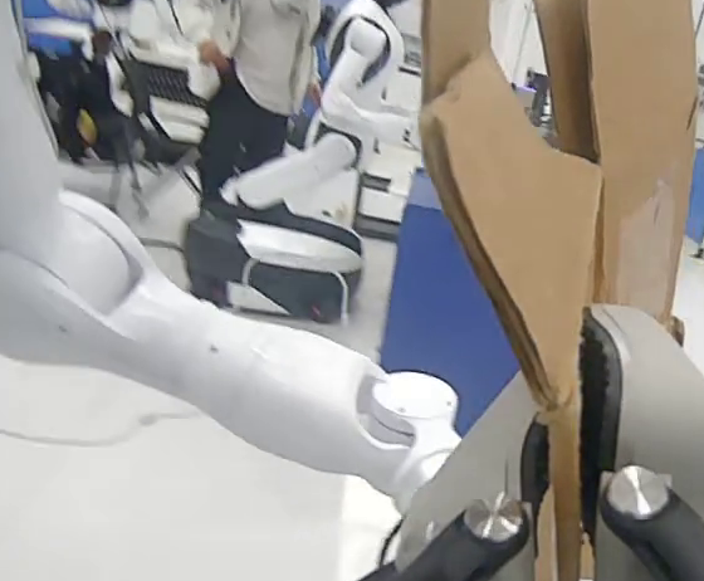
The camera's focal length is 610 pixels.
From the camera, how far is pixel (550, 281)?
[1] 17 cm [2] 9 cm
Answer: [2] 9 cm
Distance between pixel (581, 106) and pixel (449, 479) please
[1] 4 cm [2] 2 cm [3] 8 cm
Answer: [3] 8 cm
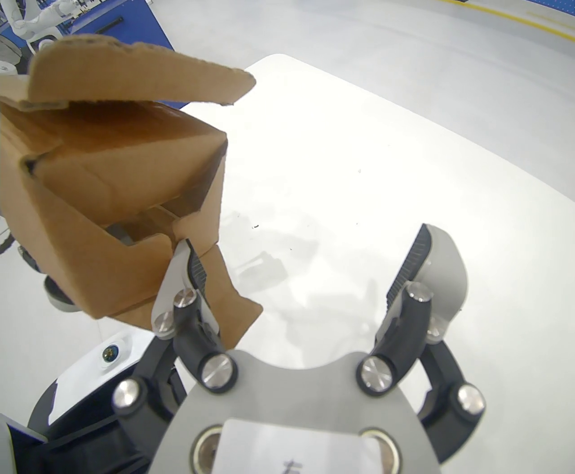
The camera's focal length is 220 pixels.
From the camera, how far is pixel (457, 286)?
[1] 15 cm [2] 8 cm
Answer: [2] 8 cm
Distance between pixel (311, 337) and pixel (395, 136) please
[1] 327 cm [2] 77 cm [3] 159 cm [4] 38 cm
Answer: [4] 38 cm
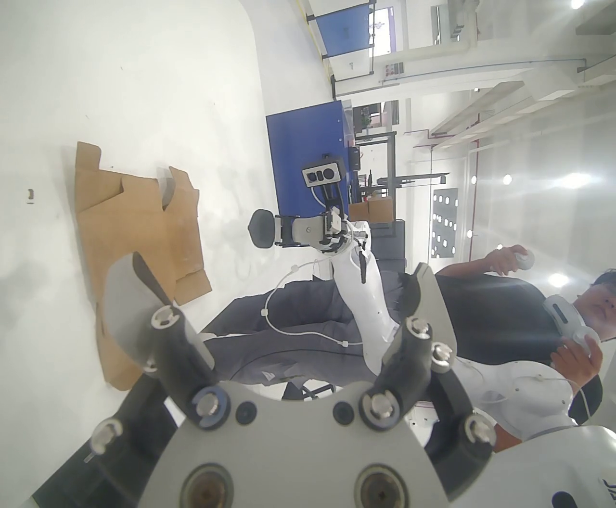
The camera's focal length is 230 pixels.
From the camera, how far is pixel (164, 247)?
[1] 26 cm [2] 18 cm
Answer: [1] 26 cm
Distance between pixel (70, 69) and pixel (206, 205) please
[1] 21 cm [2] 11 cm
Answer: [1] 21 cm
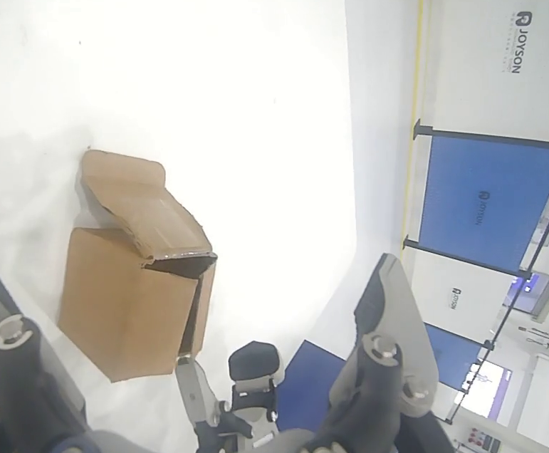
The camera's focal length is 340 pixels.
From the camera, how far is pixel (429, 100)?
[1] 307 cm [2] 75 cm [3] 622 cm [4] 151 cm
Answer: [1] 307 cm
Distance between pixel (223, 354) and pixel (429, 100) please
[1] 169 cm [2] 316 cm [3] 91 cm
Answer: [2] 316 cm
